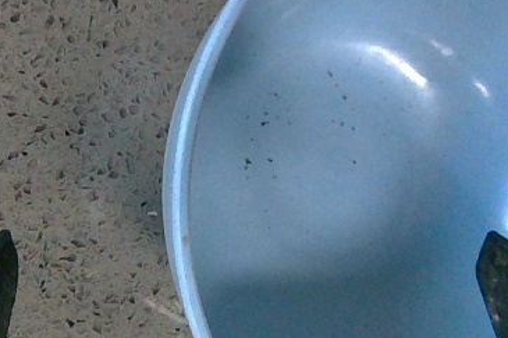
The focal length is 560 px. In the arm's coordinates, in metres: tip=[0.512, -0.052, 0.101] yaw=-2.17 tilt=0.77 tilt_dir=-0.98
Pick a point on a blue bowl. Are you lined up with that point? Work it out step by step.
Blue bowl: at (409, 85)
Spot straight below the gripper: (148, 245)
Gap right in the image ≈ 0.082 m
Gap up in the image ≈ 0.051 m
Image right, in the arm's axes = (cos(yaw), sin(yaw)) = (cos(-2.17), sin(-2.17)) = (-0.564, -0.826)
Image up, in the arm's axes = (-sin(yaw), cos(yaw)) = (0.826, -0.564)
Move = gap right × image right + gap up × image up = 0.082 × (-0.564, -0.826) + 0.051 × (0.826, -0.564) = (-0.004, -0.096) m
New position = tip + move = (0.512, -0.052) + (-0.004, -0.096) = (0.508, -0.148) m
Length of the move = √((-0.004)² + (-0.096)²) = 0.096 m
Lined up (within 0.02 m)? 0.096 ≥ 0.02, so no
